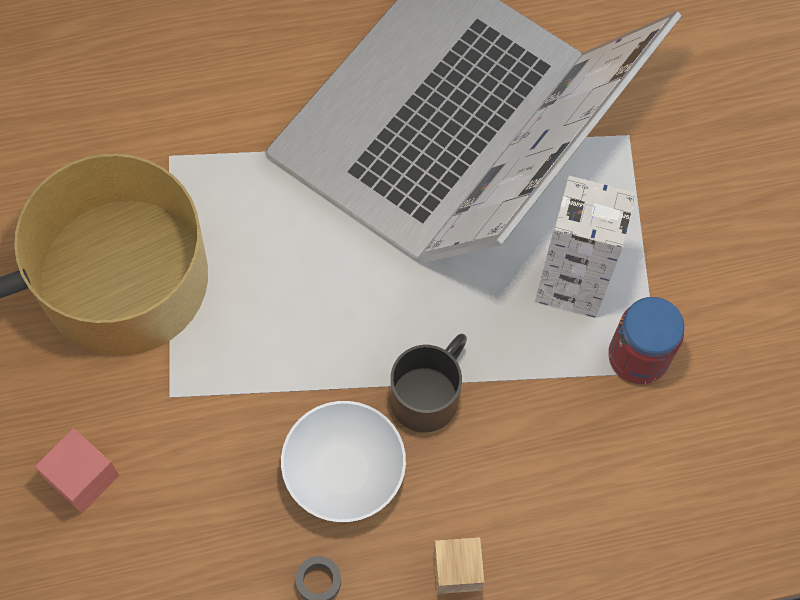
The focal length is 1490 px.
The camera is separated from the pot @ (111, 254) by 5.7 feet.
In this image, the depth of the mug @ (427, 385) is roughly 5.5 feet.
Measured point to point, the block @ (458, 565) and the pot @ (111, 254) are 1.8 feet apart.
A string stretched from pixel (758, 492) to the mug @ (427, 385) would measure 1.3 feet.
